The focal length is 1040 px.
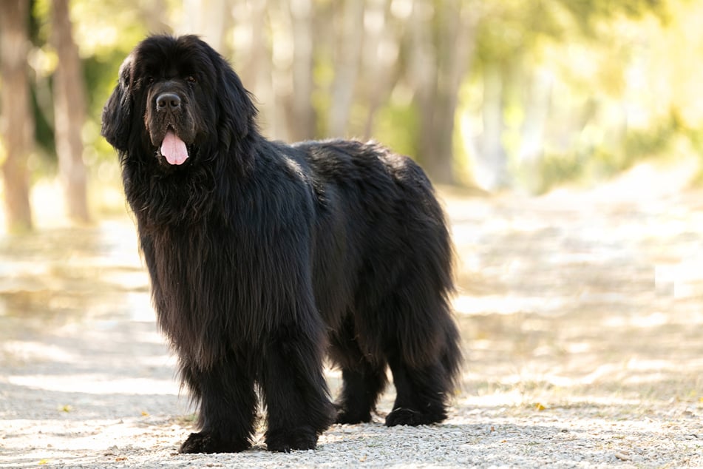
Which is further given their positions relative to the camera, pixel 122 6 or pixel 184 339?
pixel 122 6

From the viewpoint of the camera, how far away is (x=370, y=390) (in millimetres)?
7164

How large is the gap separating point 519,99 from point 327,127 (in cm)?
3617

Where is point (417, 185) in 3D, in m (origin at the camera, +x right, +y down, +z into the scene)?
(0.45, -0.34, 7.16)

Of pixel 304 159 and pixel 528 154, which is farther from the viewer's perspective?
pixel 528 154

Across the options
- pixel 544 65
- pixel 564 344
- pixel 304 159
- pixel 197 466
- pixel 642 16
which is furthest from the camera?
pixel 544 65

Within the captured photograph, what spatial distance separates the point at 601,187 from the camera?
36500mm

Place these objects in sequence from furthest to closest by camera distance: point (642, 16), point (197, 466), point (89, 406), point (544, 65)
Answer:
1. point (544, 65)
2. point (642, 16)
3. point (89, 406)
4. point (197, 466)

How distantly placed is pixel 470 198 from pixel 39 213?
12.9 m

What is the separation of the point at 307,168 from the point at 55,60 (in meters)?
19.8

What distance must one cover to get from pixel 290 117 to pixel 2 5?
488 inches

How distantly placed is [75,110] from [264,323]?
677 inches

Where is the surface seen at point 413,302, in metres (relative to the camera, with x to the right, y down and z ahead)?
(0.41, 0.45, 6.88)

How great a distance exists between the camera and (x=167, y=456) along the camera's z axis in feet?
19.4

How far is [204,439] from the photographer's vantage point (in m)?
6.04

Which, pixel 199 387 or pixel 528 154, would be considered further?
pixel 528 154

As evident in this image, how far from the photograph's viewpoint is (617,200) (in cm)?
3092

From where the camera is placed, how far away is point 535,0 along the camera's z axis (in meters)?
37.3

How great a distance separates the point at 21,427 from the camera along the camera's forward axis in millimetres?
7008

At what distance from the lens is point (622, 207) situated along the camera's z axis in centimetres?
2795

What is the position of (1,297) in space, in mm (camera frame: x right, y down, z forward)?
(-4845, 865, 14453)

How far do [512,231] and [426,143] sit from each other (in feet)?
43.9

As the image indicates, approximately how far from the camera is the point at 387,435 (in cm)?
630
